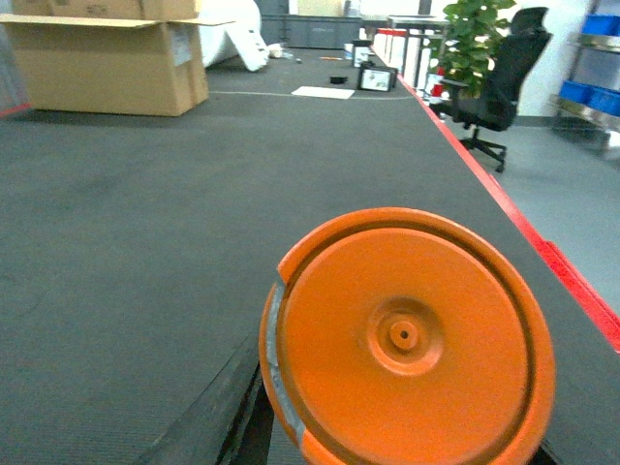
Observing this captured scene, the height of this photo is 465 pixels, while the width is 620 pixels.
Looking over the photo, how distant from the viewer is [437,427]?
6.5 centimetres

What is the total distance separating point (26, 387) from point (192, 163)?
0.577 metres

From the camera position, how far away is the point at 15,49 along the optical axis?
107.3 cm

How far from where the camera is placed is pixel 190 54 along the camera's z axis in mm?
1178

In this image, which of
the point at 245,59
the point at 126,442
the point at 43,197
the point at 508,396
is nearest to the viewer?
the point at 508,396

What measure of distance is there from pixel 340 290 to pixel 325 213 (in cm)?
60.2

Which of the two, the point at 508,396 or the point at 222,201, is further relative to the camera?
the point at 222,201

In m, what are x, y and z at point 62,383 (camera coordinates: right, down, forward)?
(-0.235, 0.131, 0.357)

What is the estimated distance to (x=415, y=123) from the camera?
3.774 ft

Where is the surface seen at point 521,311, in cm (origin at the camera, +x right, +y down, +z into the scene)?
(3.4, 1.2, 6.5)

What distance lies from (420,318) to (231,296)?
1.380 feet

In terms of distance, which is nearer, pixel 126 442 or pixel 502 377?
pixel 502 377

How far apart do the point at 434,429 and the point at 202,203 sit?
2.157 feet

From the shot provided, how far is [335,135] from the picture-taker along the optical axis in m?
1.034

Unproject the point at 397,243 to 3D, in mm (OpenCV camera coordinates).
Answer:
(14, 0, 66)

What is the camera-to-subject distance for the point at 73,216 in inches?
24.64

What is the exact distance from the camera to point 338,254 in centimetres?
6.7

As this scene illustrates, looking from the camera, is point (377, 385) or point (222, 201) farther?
point (222, 201)

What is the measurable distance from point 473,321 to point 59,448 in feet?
1.200

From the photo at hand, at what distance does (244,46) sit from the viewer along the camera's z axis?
5.896 ft

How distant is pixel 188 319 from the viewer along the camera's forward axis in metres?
0.432

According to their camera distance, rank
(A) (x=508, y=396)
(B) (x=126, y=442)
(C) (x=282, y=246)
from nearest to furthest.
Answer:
1. (A) (x=508, y=396)
2. (B) (x=126, y=442)
3. (C) (x=282, y=246)
